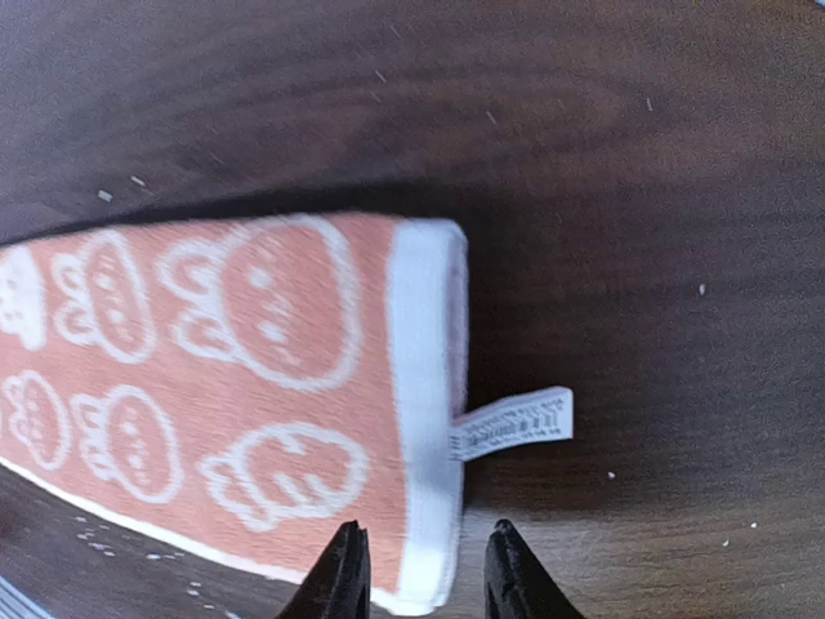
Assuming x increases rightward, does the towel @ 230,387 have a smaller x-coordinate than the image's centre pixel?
Yes.
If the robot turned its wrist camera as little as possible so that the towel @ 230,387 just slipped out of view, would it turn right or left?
Right.
